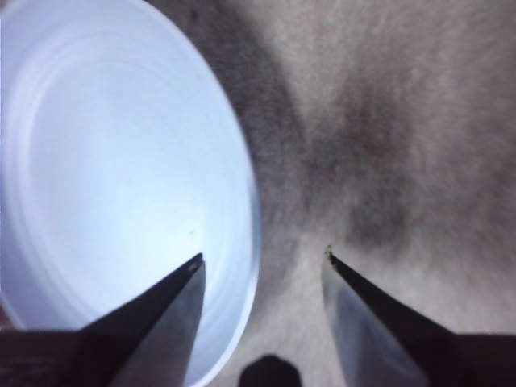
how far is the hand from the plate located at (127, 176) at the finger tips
0.088 m
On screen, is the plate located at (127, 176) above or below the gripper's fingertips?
above
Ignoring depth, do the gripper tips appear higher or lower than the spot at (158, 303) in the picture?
higher
